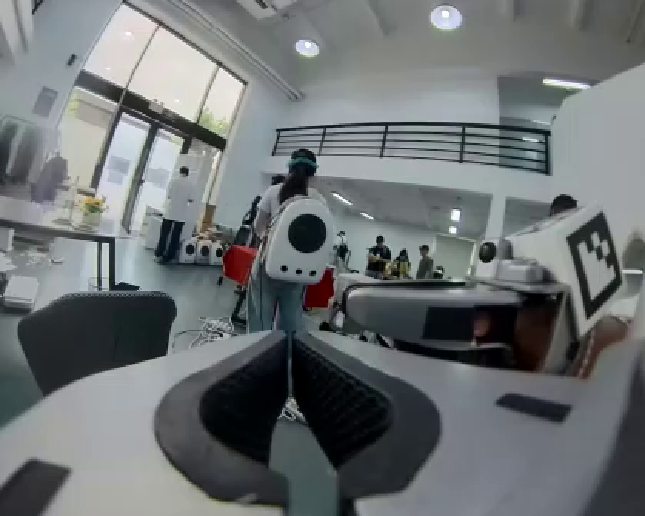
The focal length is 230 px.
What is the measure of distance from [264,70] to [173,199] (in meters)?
4.163

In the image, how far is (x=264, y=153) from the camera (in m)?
5.695

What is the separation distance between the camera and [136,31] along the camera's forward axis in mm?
2220

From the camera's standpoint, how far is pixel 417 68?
4.010m

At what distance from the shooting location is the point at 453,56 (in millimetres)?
3588

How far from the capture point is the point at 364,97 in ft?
15.222

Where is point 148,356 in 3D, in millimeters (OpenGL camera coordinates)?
(-470, -300, -536)

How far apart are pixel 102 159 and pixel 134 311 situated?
4626mm

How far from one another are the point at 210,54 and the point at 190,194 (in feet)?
11.902

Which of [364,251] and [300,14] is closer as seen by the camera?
[300,14]

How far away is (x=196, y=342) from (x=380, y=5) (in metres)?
6.522

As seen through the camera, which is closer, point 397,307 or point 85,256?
point 397,307

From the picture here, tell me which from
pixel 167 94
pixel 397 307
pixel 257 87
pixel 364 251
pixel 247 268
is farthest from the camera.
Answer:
pixel 364 251

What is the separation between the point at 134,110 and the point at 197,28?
2.288 m

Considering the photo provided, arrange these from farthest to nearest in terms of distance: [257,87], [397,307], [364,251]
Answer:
[364,251] > [257,87] > [397,307]

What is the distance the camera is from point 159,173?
3.871 metres

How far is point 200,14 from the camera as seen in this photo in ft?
8.494

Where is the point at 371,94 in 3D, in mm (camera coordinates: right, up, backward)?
(1267, 3701, -4557)

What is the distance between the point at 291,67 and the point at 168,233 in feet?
18.711

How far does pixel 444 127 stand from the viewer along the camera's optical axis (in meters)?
3.828

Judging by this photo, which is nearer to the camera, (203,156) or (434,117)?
(203,156)

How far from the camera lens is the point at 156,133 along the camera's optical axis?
351.5 centimetres

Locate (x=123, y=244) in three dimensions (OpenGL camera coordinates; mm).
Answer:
(-3484, 109, -3242)
